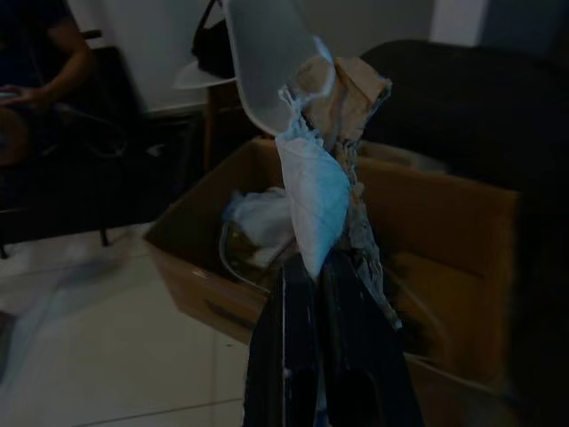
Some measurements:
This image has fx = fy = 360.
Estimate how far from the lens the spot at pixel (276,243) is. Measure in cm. around 63.0 cm
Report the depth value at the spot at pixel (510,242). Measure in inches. around 16.9 in
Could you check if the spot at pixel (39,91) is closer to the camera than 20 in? nope
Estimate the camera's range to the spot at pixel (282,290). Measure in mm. around 79 mm
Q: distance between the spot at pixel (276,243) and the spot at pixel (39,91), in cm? around 88.6 cm
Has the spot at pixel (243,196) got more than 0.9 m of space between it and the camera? nope
